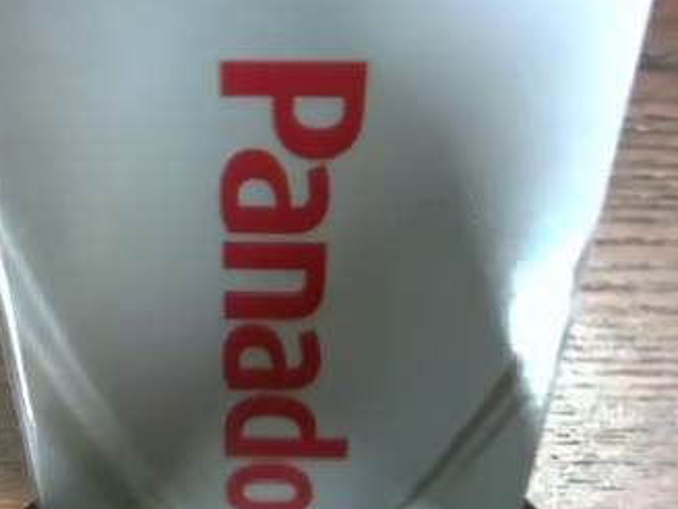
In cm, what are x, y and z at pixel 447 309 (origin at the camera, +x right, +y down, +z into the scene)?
(1.0, 0.5, 6.2)

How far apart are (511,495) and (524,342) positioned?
0.02 metres

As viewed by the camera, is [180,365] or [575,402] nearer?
[180,365]

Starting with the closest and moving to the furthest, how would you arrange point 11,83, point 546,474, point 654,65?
point 11,83
point 654,65
point 546,474

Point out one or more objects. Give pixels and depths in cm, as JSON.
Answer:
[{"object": "Panadol box", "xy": [284, 311], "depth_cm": 6.0}]

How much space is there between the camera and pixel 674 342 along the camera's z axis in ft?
0.31

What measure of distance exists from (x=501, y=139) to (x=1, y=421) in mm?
75

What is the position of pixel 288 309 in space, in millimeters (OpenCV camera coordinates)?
(-5, 5, 60)

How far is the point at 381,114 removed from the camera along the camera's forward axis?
5.5cm

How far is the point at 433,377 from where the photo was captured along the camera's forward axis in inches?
2.54

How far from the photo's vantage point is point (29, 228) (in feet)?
0.18

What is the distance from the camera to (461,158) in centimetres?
5.8

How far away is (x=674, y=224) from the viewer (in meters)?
0.09

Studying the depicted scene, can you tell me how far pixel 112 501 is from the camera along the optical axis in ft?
0.21

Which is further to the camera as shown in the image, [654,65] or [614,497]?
[614,497]

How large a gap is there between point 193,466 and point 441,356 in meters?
0.03

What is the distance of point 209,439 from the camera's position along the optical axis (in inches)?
2.51
